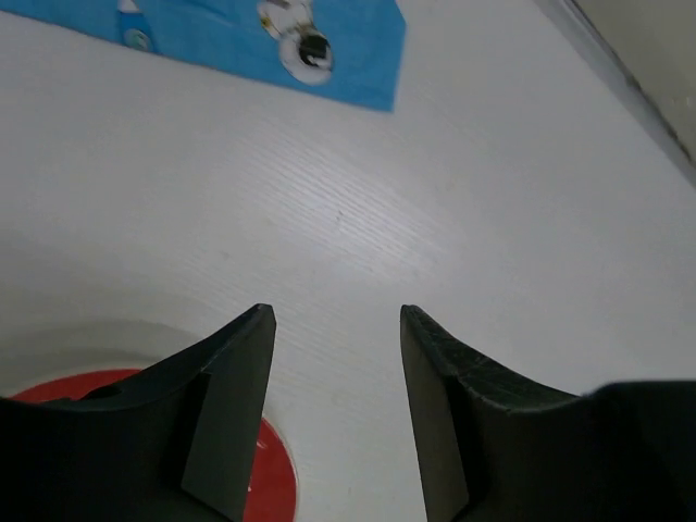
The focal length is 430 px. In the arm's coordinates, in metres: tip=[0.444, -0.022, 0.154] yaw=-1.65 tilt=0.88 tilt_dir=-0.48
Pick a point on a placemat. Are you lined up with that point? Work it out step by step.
Placemat: pixel (251, 33)
Going straight down, the gripper lands at: (251, 274)
Error right in the image ≈ 0.002 m
Error up in the image ≈ 0.147 m
Image right, in the arm's axes = (cos(yaw), sin(yaw)) = (cos(-1.65), sin(-1.65)) = (-0.079, -0.997)
Image up, in the arm's axes = (-sin(yaw), cos(yaw)) = (0.997, -0.079)
Move = error right × image right + error up × image up = 0.002 × (-0.079, -0.997) + 0.147 × (0.997, -0.079) = (0.146, -0.014) m
Goal = tip + move = (0.444, -0.022) + (0.146, -0.014) = (0.590, -0.036) m
Distance to move = √(0.146² + (-0.014)²) = 0.147 m
Lined up (within 0.02 m)? 0.147 ≥ 0.02, so no
